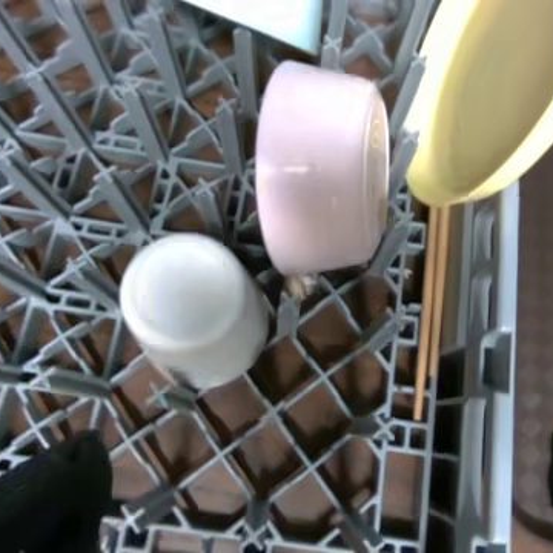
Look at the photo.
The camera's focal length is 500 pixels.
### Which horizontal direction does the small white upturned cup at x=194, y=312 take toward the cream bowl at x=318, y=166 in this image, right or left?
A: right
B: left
A

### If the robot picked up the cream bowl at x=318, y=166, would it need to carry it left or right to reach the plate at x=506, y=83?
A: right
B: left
A

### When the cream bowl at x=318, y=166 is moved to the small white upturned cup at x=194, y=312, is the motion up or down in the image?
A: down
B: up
A

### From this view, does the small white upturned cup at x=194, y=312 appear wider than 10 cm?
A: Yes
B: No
B

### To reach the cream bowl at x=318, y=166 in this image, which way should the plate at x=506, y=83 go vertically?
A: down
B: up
A

